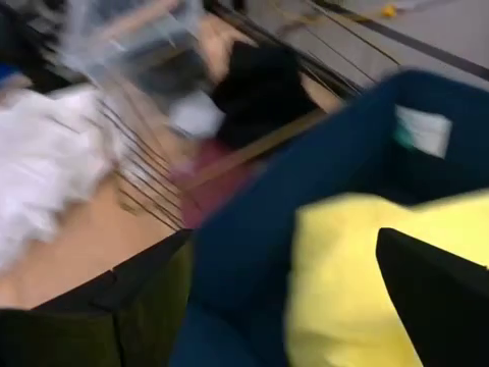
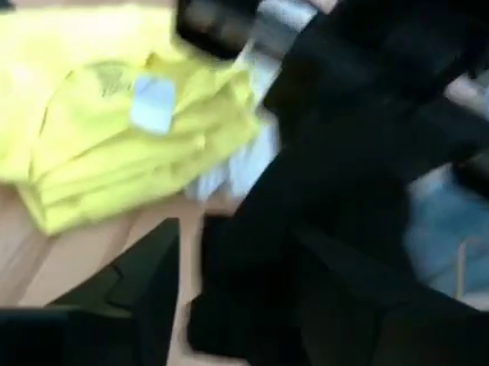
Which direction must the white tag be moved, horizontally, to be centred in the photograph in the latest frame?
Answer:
right
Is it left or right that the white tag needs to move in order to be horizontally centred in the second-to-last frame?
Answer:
left
